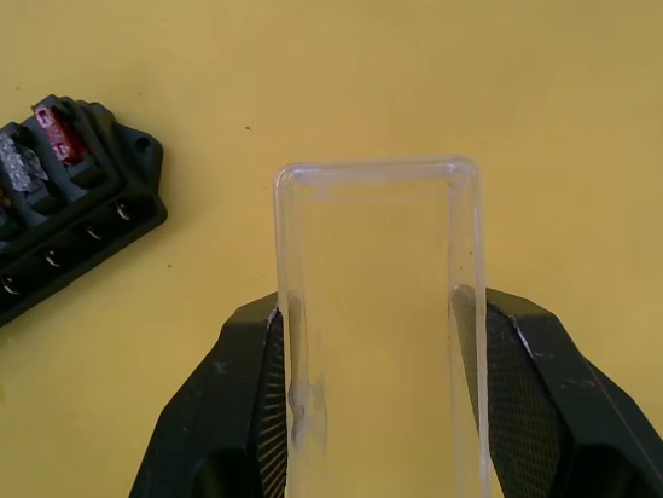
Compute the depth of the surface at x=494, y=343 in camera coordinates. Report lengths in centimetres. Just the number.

7.9

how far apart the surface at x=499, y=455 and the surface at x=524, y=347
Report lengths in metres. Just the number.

0.021

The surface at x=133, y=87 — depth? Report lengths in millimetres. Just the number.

187

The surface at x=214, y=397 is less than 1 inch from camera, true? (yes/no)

No

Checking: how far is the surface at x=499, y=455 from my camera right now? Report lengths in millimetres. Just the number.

77

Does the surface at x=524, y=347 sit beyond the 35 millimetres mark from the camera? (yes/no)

Yes

